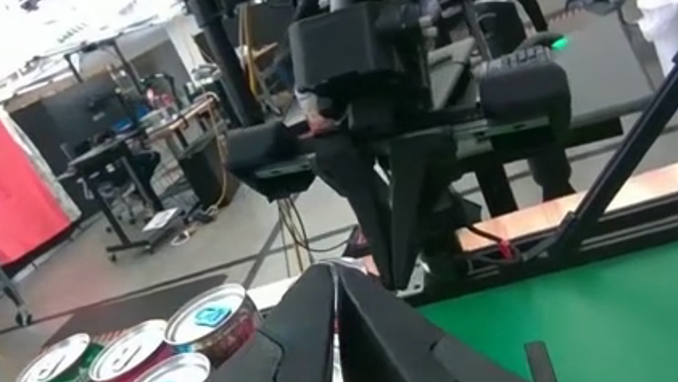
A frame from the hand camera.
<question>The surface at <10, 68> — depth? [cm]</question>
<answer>Roughly 461.8 centimetres from the viewpoint.</answer>
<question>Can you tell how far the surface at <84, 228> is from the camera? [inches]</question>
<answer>Estimated at 220.2 inches.</answer>
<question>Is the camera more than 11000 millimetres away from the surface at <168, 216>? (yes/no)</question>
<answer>no</answer>
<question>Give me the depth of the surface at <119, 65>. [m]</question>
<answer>About 4.885 metres.</answer>
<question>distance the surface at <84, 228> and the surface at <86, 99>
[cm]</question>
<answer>They're about 197.0 centimetres apart.</answer>
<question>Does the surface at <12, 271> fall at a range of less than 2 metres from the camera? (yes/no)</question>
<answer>no</answer>
